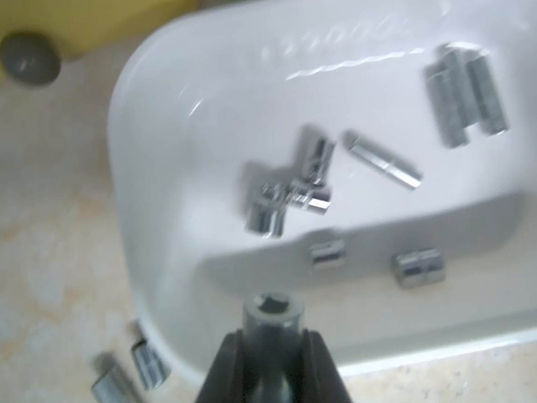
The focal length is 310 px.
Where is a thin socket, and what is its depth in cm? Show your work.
Pixel: (363, 148)
Opposite edges: (348, 140), (420, 183)
Size in the image = sqrt((420 - 348)**2 + (183 - 140)**2) = 84 px
Actual size ~ 5.4 cm
Distance from the camera = focal length * actual size / size in the image = 310 * 5.4 / 84 = 19.9 cm
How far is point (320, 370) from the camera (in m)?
0.07
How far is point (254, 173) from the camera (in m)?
0.20
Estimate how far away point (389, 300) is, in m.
0.20
